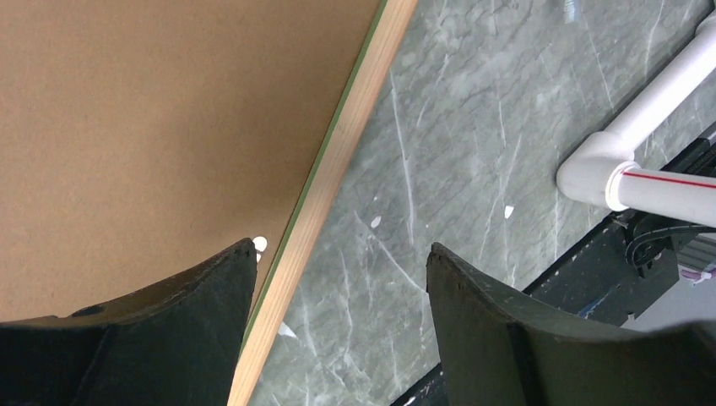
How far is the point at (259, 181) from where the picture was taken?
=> 18.7 cm, roughly.
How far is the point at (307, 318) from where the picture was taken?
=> 23.2 cm, roughly.
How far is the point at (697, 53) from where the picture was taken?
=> 26.7 cm, roughly.
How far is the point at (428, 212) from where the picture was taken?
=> 24.4 cm, roughly.
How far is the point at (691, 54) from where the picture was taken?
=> 26.8 cm, roughly.
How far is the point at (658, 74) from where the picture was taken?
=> 28.7 cm, roughly.
